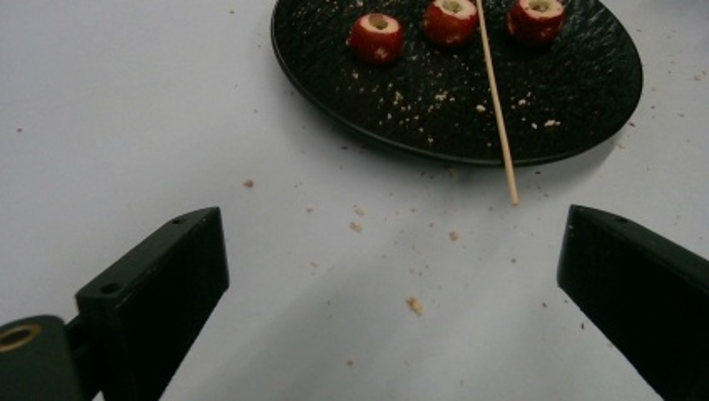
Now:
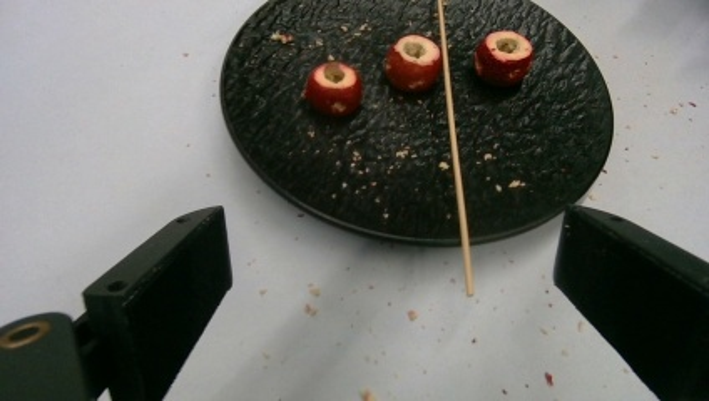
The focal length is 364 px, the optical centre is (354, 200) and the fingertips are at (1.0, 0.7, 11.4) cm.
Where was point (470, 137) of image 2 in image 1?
[504, 87]
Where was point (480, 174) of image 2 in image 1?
[516, 116]
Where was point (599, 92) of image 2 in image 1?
[627, 50]
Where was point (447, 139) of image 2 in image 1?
[483, 86]
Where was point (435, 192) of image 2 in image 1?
[474, 128]
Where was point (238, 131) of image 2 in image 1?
[289, 64]
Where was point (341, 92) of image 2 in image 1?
[385, 37]
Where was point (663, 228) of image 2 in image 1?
[692, 175]
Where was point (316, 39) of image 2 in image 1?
[357, 0]
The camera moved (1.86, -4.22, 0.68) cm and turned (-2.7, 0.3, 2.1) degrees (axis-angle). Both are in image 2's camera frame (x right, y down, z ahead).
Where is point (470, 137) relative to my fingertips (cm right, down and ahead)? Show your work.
Same point in image 1: (504, 87)
Lens distortion: small
With the camera's turn undone = (504, 87) rotated by (2.7, -0.3, -2.1) degrees = (500, 63)
Shift in y = 63 − 137 = -74 px
Pixels from centre = 63 − 200 = -137 px
Depth = (focal length × move down − pixels from centre × move ahead) / shift = (364 × (-4.22) − (-137) × 0.68) / (-74) = (-1536.08 − (-93.16)) / (-74) = -1442.92 / (-74) = 19.5 cm
Right of the camera = (x − centre x) × depth / focal length = (470 − 354) × 19.5 / 364 = 6.2 cm
Down from the camera = (y − centre y) × depth / focal length = (137 − 200) × 19.5 / 364 = -3.4 cm
Offset = (right, down, depth) − fingertips = (6.2, -3.4, 19.5) − (1.0, 0.7, 11.4) = (5.2, -4.1, 8.1) cm
If I closed now, would that point be between the fingertips? no
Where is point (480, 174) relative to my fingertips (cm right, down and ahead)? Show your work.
Same point in image 1: (516, 116)
Lens distortion: small
With the camera's turn undone = (516, 116) rotated by (2.7, -0.3, -2.1) degrees = (512, 92)
Shift in y = 92 − 174 = -82 px
Pixels from centre = 92 − 200 = -108 px
Depth = (focal length × move down − pixels from centre × move ahead) / shift = (364 × (-4.22) − (-108) × 0.68) / (-82) = (-1536.08 − (-73.44)) / (-82) = -1462.64 / (-82) = 17.8 cm
Right of the camera = (x − centre x) × depth / focal length = (480 − 354) × 17.8 / 364 = 6.2 cm
Down from the camera = (y − centre y) × depth / focal length = (174 − 200) × 17.8 / 364 = -1.3 cm
Offset = (right, down, depth) − fingertips = (6.2, -1.3, 17.8) − (1.0, 0.7, 11.4) = (5.2, -2.0, 6.4) cm
If I closed now, would that point be between the fingertips? no
